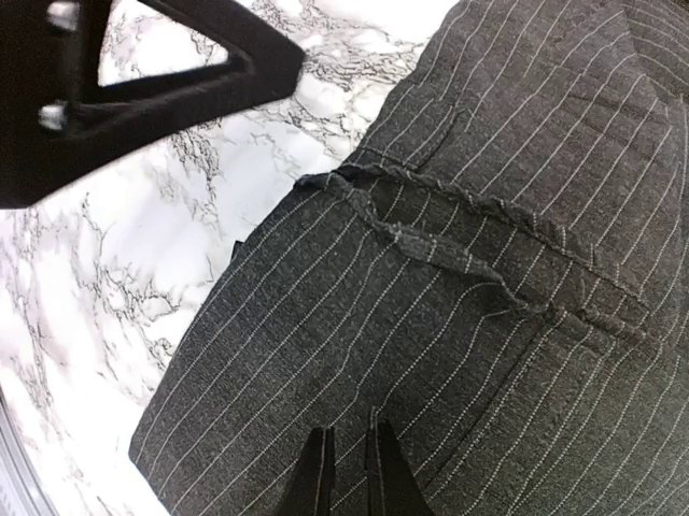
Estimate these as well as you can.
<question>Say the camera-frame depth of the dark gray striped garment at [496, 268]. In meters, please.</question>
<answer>From the viewpoint of this photo, the dark gray striped garment at [496, 268] is 0.121m away.</answer>
